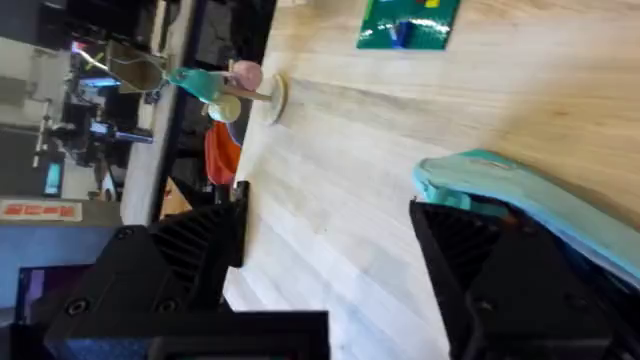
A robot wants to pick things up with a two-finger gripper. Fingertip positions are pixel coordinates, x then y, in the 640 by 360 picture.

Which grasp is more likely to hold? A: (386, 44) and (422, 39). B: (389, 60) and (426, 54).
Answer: A

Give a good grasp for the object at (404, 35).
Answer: [[389, 39], [421, 33]]

